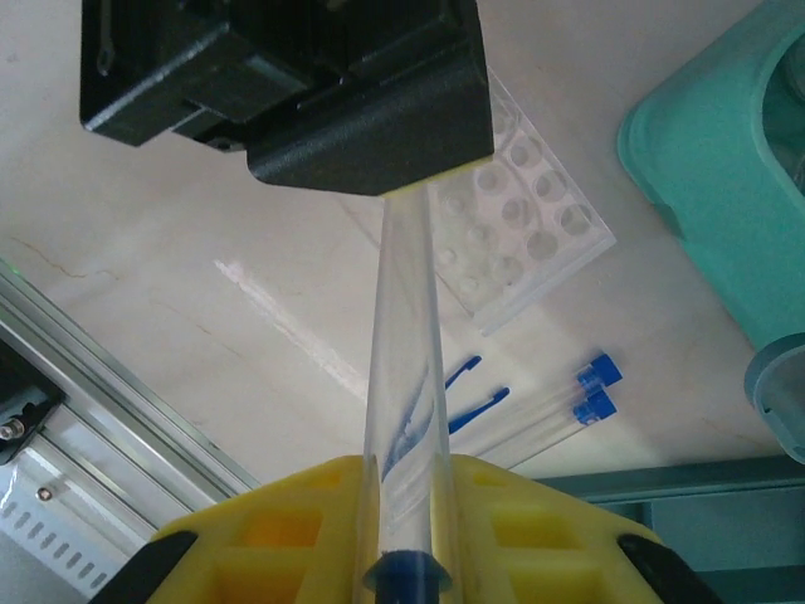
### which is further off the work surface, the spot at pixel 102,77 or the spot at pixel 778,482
The spot at pixel 102,77

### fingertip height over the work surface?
18.1 centimeters

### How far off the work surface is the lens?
26.4 centimeters

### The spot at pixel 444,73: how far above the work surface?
16.7 centimeters

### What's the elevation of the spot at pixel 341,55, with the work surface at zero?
16.7 centimeters

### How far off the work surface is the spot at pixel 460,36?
17.0 centimeters

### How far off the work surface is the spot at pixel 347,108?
16.0 centimeters

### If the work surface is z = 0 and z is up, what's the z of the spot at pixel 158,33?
18.1 centimeters

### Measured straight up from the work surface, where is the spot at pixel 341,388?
0.0 centimeters

